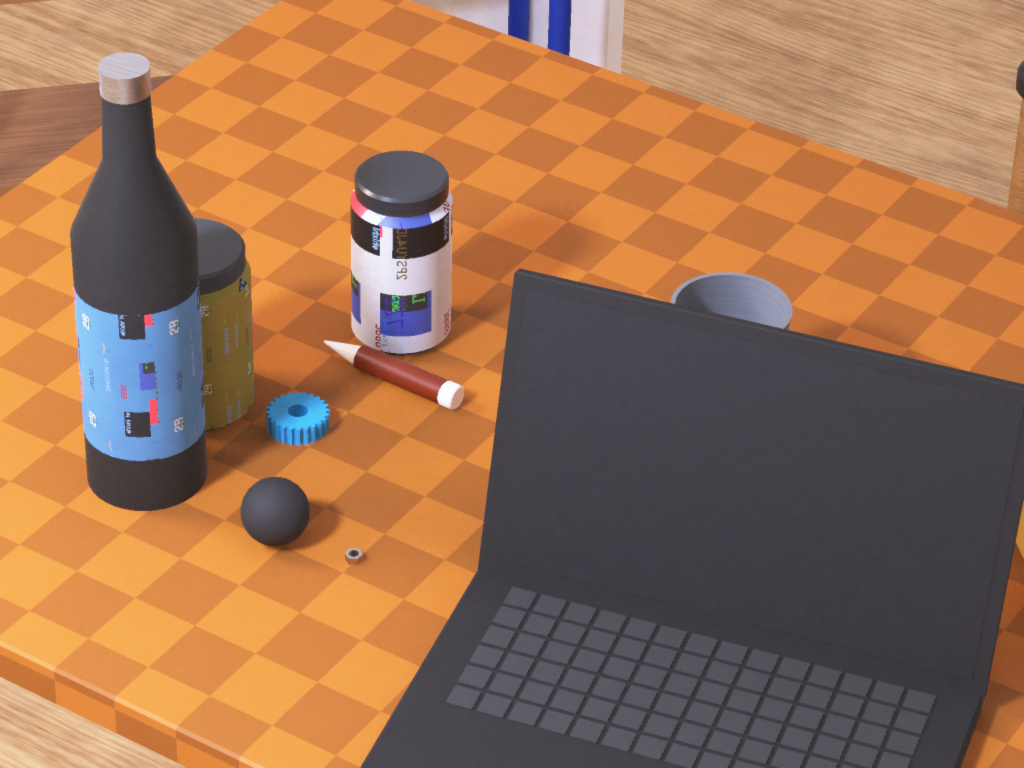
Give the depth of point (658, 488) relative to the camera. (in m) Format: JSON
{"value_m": 1.92}

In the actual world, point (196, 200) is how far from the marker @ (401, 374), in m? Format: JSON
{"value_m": 0.27}

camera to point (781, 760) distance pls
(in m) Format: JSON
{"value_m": 1.84}

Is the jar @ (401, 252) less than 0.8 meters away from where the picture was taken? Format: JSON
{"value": false}

